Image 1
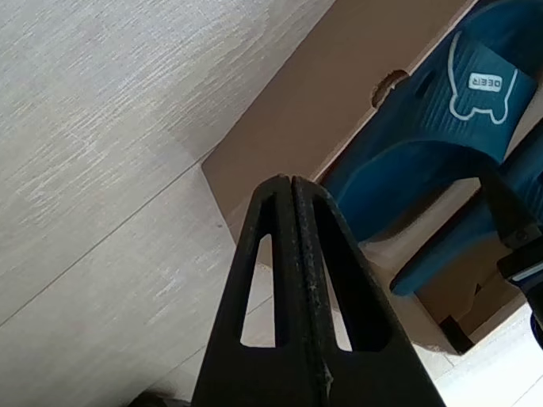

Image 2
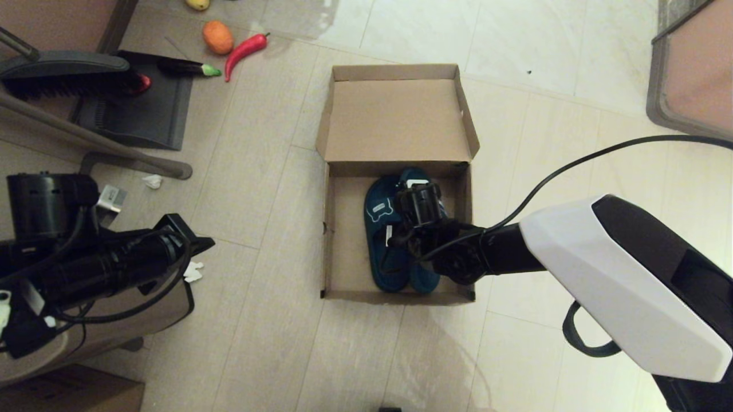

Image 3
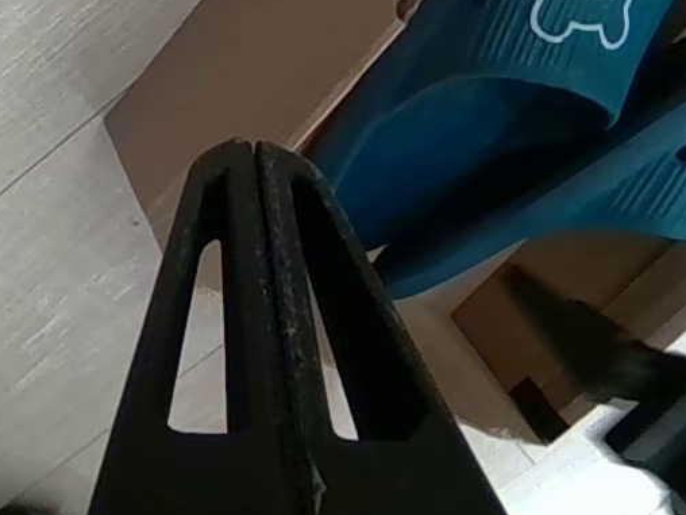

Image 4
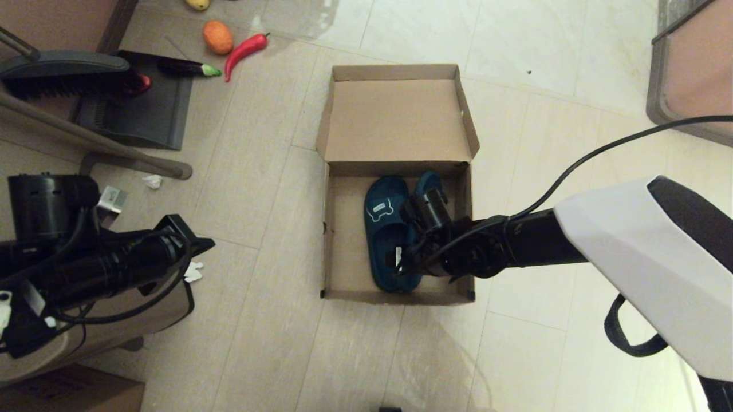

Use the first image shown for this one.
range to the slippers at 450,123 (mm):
403
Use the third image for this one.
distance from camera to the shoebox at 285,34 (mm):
359
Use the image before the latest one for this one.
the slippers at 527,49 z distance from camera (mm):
408
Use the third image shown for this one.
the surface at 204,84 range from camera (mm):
387
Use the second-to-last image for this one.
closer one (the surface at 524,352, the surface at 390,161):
surface at 390,161
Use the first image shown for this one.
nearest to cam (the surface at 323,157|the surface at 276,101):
surface at 323,157
